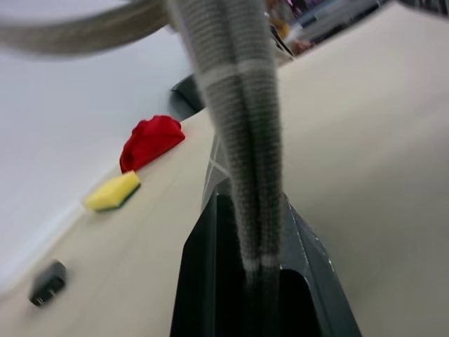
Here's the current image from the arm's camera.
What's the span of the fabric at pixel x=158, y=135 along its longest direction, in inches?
6.2 in.
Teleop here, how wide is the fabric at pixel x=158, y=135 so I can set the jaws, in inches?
3.5 in.
